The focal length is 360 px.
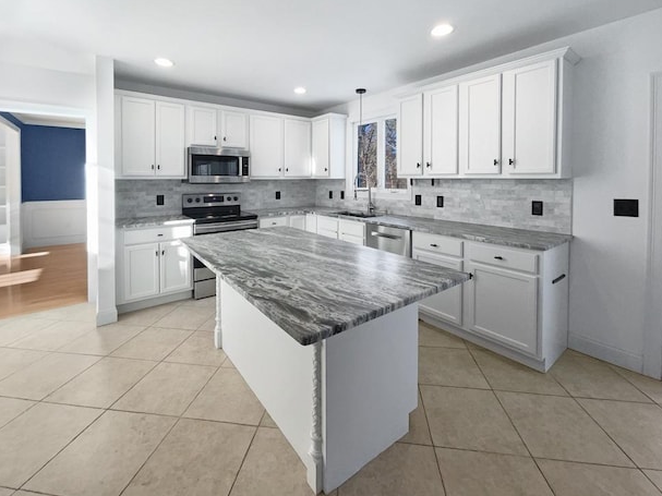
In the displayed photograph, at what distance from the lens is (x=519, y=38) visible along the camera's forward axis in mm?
2857

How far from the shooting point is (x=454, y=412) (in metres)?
2.15

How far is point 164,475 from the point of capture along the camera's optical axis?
1667 mm

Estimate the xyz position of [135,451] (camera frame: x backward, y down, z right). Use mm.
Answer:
(-1813, 1016, -974)

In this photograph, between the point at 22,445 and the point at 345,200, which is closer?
the point at 22,445

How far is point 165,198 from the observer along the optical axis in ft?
14.4

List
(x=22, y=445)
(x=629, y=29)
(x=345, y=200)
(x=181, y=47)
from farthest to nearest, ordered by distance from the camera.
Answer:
1. (x=345, y=200)
2. (x=181, y=47)
3. (x=629, y=29)
4. (x=22, y=445)

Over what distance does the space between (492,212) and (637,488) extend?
228 cm

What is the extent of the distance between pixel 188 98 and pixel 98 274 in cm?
240

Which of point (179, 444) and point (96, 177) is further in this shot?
point (96, 177)

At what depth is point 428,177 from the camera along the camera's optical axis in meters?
3.65

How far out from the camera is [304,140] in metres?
5.24

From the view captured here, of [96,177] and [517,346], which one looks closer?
[517,346]

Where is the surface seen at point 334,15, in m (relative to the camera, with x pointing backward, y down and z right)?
(-2.50, -1.62, 0.02)

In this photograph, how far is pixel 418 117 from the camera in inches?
143

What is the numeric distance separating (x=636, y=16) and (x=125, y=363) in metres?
4.36

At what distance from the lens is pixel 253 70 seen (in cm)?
367

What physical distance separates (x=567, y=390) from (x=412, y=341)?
129cm

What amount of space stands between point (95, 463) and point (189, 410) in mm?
514

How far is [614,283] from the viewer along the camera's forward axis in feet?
8.75

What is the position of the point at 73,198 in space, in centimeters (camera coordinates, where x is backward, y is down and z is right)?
(-744, -102, -533)

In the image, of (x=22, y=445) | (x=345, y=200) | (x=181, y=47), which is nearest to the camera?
(x=22, y=445)

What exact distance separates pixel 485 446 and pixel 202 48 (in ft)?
11.6
